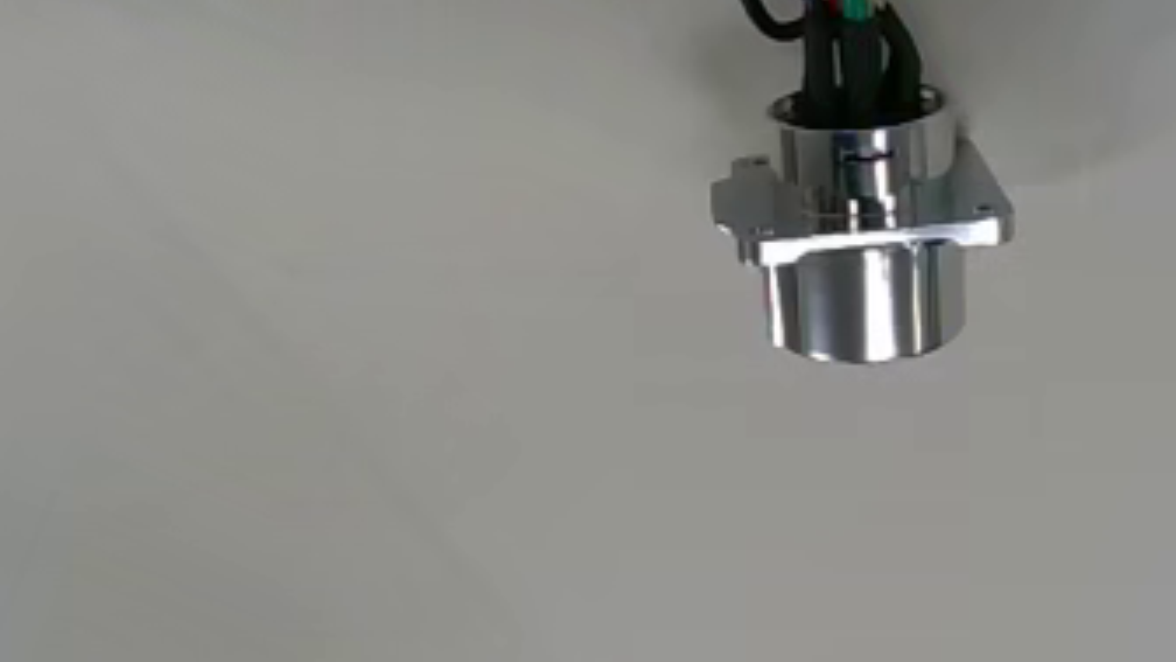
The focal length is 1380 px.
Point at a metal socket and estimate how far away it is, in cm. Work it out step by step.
Pixel: (862, 246)
Opposite edges: (759, 273), (983, 164)
Apparent size = √((983 - 759)² + (273 - 164)²) = 249 px
Real size ≈ 3.0 cm
Depth = focal length · real size / apparent size = 1380 · 3.0 / 249 = 16.6 cm
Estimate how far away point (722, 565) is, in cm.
26.0
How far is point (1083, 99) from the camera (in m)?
0.165
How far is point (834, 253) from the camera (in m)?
0.160
